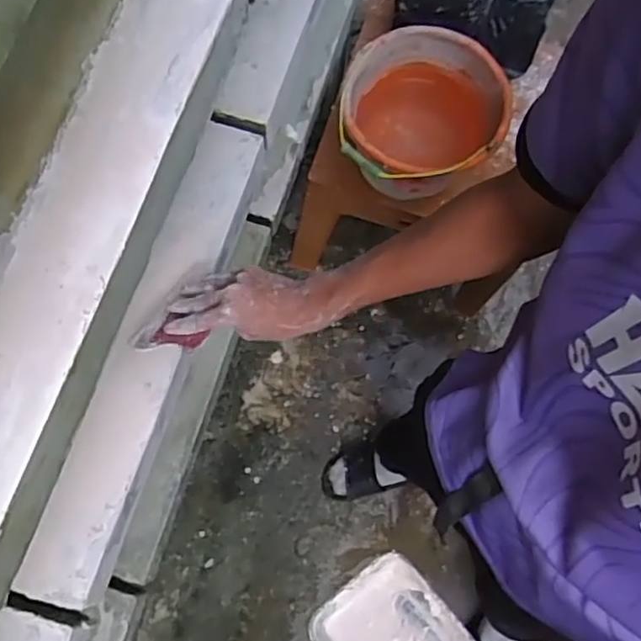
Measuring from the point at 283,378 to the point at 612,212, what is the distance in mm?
1231

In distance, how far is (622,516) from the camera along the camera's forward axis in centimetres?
37.9

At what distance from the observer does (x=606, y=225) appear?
1.088 feet

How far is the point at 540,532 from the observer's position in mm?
470

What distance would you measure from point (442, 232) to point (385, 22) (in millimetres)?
857

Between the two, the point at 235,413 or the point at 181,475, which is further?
the point at 235,413

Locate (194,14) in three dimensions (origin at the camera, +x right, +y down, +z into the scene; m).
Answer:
(-0.108, -0.263, 0.535)

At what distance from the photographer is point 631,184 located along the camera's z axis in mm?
299

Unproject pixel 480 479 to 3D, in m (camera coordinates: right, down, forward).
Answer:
(0.136, 0.136, 0.538)

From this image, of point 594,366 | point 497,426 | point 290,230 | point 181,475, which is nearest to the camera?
point 594,366

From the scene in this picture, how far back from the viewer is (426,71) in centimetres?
111.6

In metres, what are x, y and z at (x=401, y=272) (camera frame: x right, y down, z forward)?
(0.076, -0.045, 0.588)

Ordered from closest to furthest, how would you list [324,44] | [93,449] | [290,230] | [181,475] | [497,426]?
[497,426]
[93,449]
[181,475]
[324,44]
[290,230]

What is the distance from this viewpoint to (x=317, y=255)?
1480 millimetres

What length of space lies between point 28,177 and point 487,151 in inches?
28.26

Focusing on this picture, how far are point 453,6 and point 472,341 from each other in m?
0.767

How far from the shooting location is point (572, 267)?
374 millimetres

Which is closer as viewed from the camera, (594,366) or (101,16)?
(594,366)

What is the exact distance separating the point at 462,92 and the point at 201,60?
0.754 metres

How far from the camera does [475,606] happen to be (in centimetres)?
135.2

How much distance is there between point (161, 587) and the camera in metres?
1.361

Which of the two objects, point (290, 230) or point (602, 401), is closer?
point (602, 401)

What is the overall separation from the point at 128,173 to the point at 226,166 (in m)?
0.336
